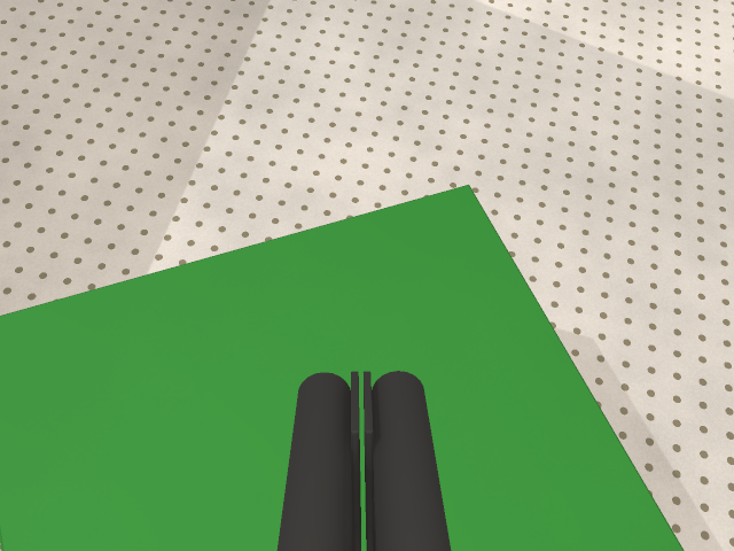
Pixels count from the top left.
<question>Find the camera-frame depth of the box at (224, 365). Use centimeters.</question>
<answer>21 centimeters</answer>
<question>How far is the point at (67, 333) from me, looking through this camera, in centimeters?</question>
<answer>21 centimeters</answer>
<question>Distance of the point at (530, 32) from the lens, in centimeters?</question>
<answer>40 centimeters</answer>
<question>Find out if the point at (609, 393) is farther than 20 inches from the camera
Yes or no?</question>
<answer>No</answer>
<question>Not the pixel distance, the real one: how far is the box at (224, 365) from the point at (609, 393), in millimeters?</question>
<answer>152 millimeters</answer>
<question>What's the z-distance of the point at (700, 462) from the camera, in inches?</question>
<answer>11 inches</answer>
